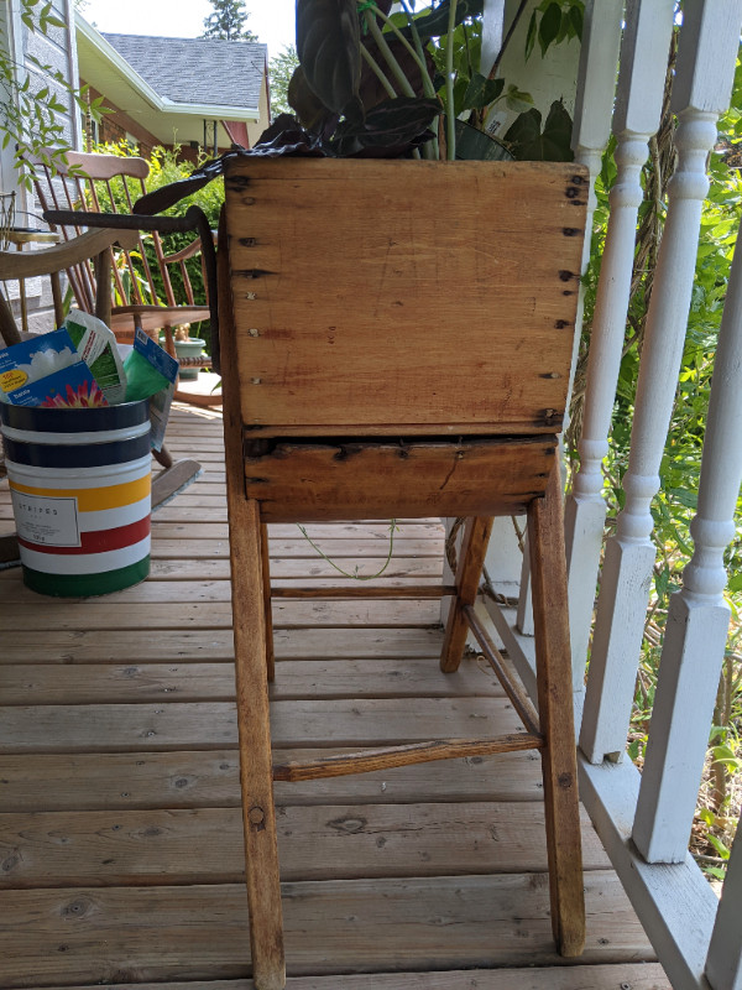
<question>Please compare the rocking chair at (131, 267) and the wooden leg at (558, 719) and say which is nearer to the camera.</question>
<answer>The wooden leg.</answer>
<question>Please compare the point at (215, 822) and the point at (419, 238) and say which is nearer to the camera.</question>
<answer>The point at (419, 238).</answer>
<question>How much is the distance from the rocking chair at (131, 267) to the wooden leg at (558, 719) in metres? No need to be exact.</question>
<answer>2.4 metres.</answer>
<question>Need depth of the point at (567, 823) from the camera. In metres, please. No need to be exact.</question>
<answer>1.4 metres.</answer>
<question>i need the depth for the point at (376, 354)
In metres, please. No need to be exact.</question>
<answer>1.3 metres.</answer>
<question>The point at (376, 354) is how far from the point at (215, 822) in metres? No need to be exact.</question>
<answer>0.7 metres.</answer>
